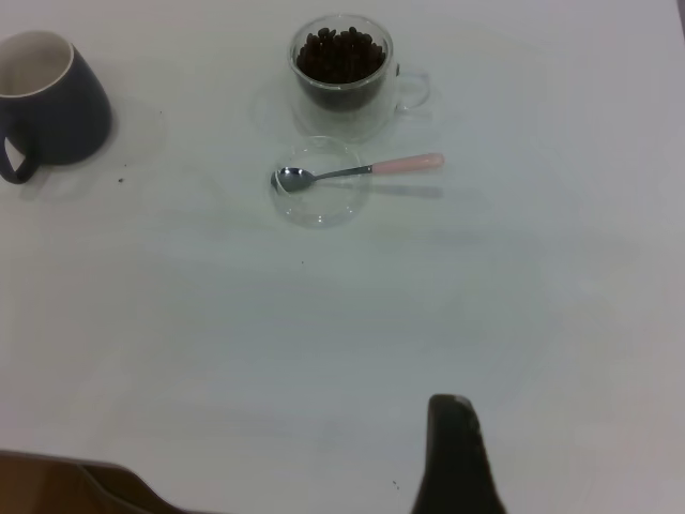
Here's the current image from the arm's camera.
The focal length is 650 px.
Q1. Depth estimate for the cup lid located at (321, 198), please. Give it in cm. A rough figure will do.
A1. 56 centimeters

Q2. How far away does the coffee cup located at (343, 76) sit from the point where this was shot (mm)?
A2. 542 millimeters

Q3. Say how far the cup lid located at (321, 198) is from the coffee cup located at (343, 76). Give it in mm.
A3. 103 millimeters

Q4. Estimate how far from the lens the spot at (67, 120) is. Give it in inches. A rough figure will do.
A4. 21 inches

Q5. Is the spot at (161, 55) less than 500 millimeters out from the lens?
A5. No

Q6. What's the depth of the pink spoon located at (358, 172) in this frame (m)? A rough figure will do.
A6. 0.57 meters

